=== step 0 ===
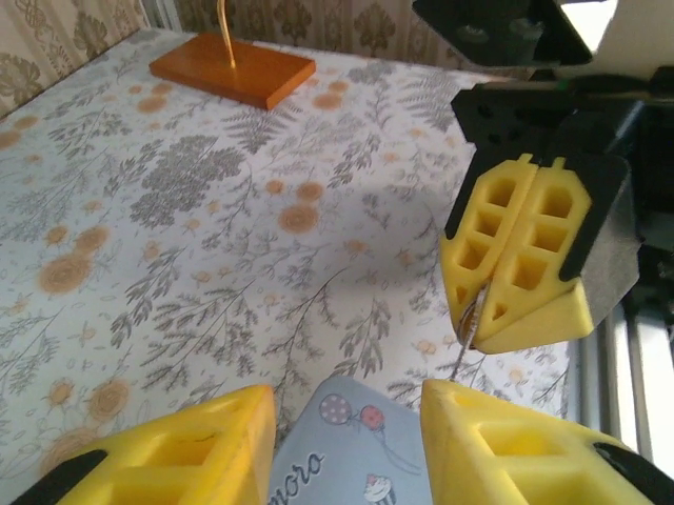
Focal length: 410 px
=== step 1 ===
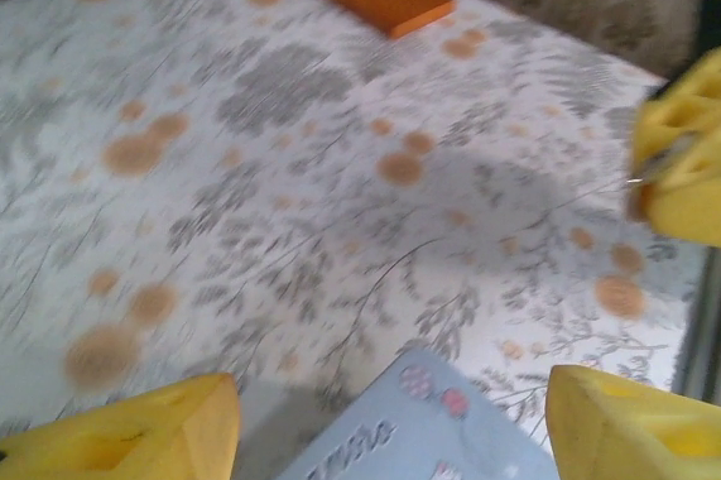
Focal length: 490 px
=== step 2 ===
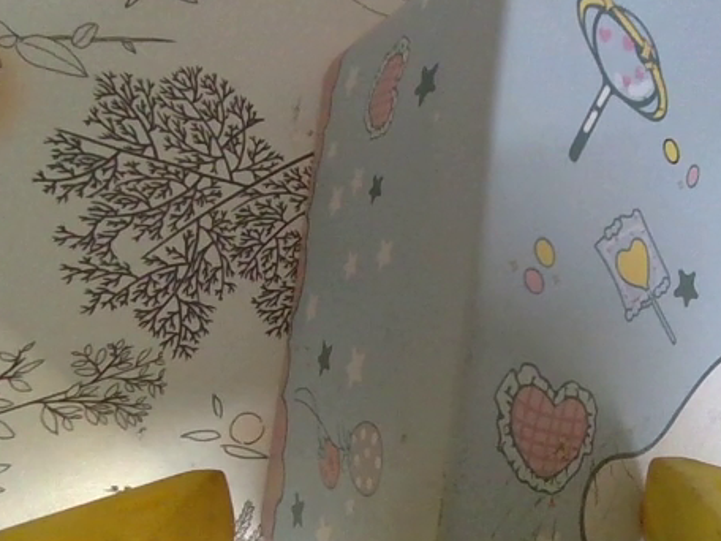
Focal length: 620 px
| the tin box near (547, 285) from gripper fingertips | 0.04 m. |
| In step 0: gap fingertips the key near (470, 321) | 0.06 m. |
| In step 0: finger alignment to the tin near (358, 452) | 0.01 m to the right; 0.10 m down. |
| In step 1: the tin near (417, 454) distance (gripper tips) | 0.14 m. |
